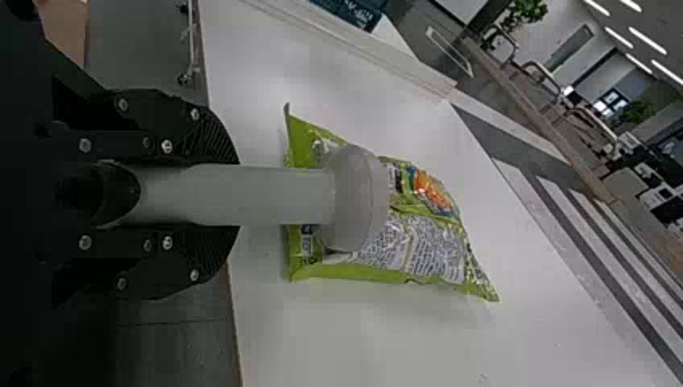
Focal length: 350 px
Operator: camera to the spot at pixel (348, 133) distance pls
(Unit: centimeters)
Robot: 46.3 centimeters.
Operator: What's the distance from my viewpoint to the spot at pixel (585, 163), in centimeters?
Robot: 598.5 centimeters.
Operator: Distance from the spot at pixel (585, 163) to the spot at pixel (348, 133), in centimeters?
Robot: 689.5 centimeters.
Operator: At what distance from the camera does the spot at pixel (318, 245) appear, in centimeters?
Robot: 25.7 centimeters.
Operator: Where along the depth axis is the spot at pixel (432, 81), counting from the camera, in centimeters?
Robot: 81.5 centimeters.
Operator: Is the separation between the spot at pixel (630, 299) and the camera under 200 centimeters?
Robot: No.
